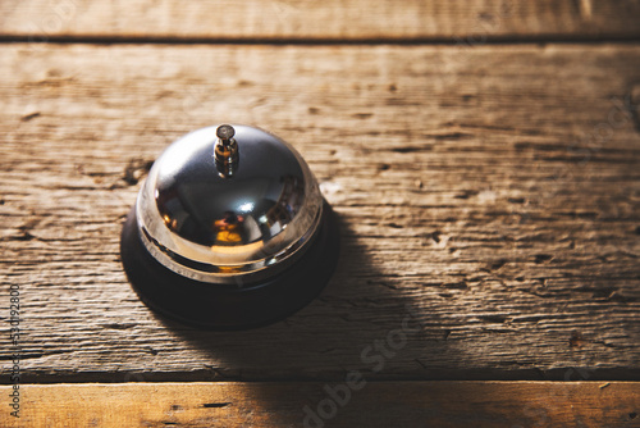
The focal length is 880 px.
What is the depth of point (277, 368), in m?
0.340
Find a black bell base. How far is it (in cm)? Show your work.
Pixel: (231, 301)
Endpoints: (133, 288), (330, 276)
Size in the image = √((330 − 133)² + (288 − 276)²) = 197 px
Physical size ≈ 7.7 cm
Distance from the camera = focal length × physical size / size in the image = 880 × 7.7 / 197 = 34.4 cm
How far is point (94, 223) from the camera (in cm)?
37.4
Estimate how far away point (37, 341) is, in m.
0.344
